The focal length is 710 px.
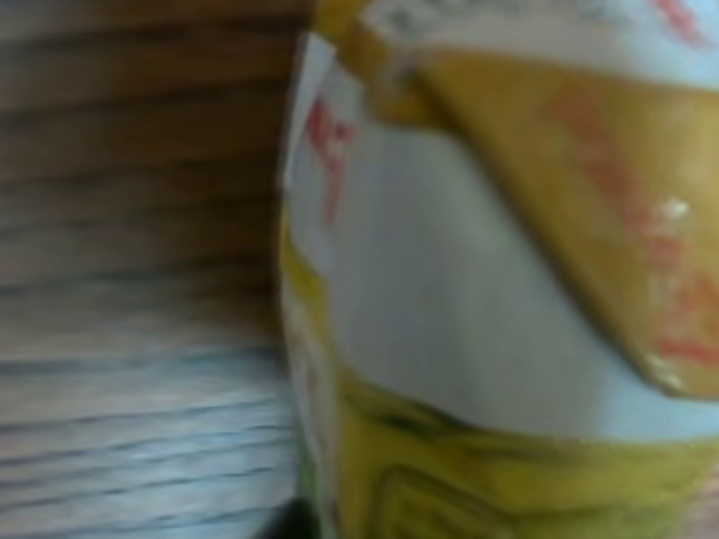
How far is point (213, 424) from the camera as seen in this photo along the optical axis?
0.113 meters

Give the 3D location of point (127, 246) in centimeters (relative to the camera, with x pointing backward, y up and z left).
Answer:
(-10.1, 0.3, 3.2)

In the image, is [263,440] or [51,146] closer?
[51,146]

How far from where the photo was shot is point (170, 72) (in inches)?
3.68

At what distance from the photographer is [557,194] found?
59 millimetres

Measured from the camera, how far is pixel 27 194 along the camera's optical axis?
0.318 ft

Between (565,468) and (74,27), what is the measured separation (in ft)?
0.252

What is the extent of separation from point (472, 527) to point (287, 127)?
5.9cm

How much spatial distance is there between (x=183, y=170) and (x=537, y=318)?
58 mm

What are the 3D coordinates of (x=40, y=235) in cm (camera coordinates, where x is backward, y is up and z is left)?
(-9.9, 0.4, 4.3)

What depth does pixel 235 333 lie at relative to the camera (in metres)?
0.108

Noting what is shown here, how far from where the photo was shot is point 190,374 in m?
0.109

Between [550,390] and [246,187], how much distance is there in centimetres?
5.6

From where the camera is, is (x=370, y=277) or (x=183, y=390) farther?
(x=183, y=390)

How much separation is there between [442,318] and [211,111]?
51mm

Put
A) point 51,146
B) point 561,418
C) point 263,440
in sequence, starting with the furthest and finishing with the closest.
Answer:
point 263,440 > point 51,146 > point 561,418

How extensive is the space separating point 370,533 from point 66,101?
66 mm

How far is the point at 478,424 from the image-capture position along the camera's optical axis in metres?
0.059

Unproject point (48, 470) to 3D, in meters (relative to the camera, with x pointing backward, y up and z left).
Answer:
(-0.112, -0.031, 0.048)

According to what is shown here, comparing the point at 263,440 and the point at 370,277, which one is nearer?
the point at 370,277

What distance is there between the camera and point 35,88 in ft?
0.302

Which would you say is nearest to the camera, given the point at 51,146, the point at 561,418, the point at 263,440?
the point at 561,418

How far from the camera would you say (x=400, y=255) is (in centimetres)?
6.1
